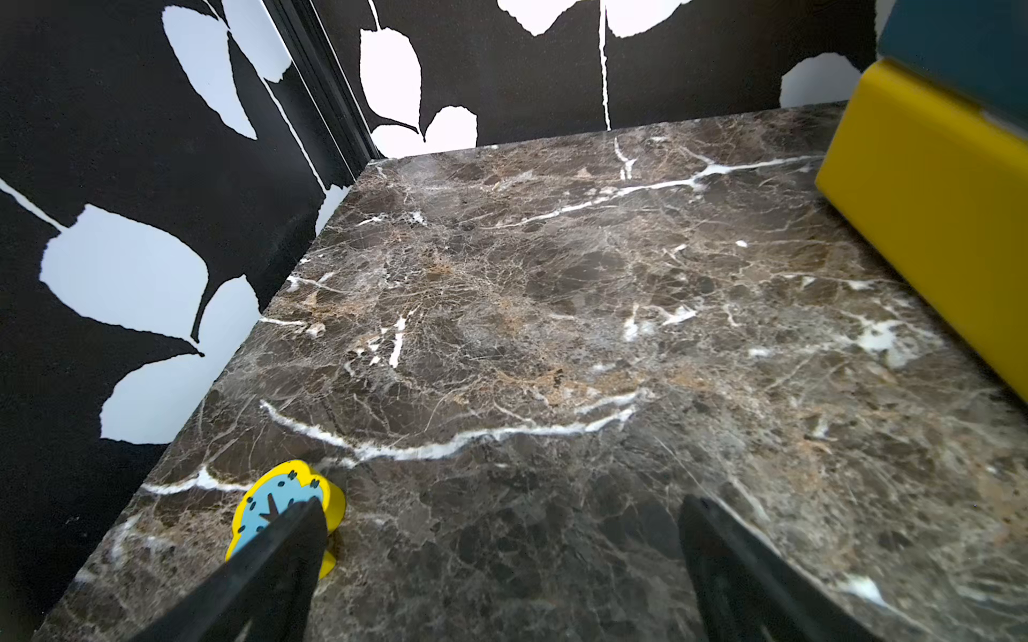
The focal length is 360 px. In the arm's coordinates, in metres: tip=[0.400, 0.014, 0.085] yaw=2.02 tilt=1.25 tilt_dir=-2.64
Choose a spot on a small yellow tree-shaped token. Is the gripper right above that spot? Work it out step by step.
Small yellow tree-shaped token: at (290, 482)
Where the gripper would land: (536, 573)
Offset right in the image ≈ -0.116 m
Offset up in the image ≈ 0.037 m
Image right, in the arm's axes = (cos(yaw), sin(yaw)) = (cos(2.02), sin(2.02)) = (-0.434, 0.901)
Image up, in the arm's axes = (-sin(yaw), cos(yaw)) = (-0.901, -0.434)
Move = offset right × image right + offset up × image up = -0.116 × (-0.434, 0.901) + 0.037 × (-0.901, -0.434) = (0.017, -0.121) m
New position = tip + move = (0.400, 0.014) + (0.017, -0.121) = (0.417, -0.107) m
Distance to move = √(0.017² + (-0.121)²) = 0.122 m
Lined up (within 0.02 m)? 0.122 ≥ 0.02, so no
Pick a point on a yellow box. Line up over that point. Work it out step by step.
Yellow box: at (922, 175)
Where the gripper would land: (536, 573)
Offset right in the image ≈ 0.199 m
Offset up in the image ≈ 0.129 m
Image right, in the arm's axes = (cos(yaw), sin(yaw)) = (cos(2.02), sin(2.02)) = (-0.434, 0.901)
Image up, in the arm's axes = (-sin(yaw), cos(yaw)) = (-0.901, -0.434)
Move = offset right × image right + offset up × image up = 0.199 × (-0.434, 0.901) + 0.129 × (-0.901, -0.434) = (-0.203, 0.123) m
New position = tip + move = (0.400, 0.014) + (-0.203, 0.123) = (0.197, 0.137) m
Distance to move = √((-0.203)² + 0.123²) = 0.237 m
Lined up before moving (within 0.02 m)? 0.237 ≥ 0.02, so no
